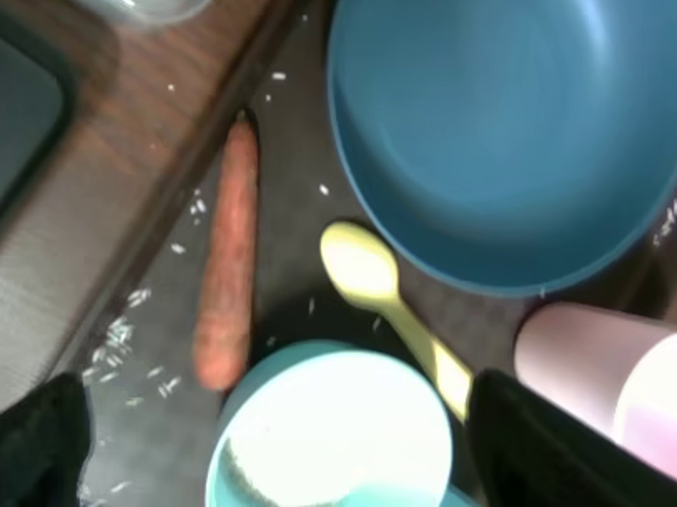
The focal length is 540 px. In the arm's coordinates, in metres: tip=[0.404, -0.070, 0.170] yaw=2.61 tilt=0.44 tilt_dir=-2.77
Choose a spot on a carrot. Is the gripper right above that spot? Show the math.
Carrot: pixel (225, 275)
Going straight down, the gripper lands at: (170, 237)
Error right in the picture: about 0.023 m
Error up in the picture: about -0.015 m
Picture right, in the arm's axes = (cos(yaw), sin(yaw)) = (cos(2.61), sin(2.61)) = (-0.862, 0.507)
Picture up, in the arm's axes = (-sin(yaw), cos(yaw)) = (-0.507, -0.862)
Move = error right * picture right + error up * picture up = 0.023 * (-0.862, 0.507) + (-0.015) * (-0.507, -0.862) = (-0.012, 0.025) m
New position = tip + move = (0.404, -0.070) + (-0.012, 0.025) = (0.392, -0.045) m
Distance to move = sqrt((-0.012)^2 + 0.025^2) = 0.028 m
Lined up (within 0.02 m)? 0.028 >= 0.02, so no
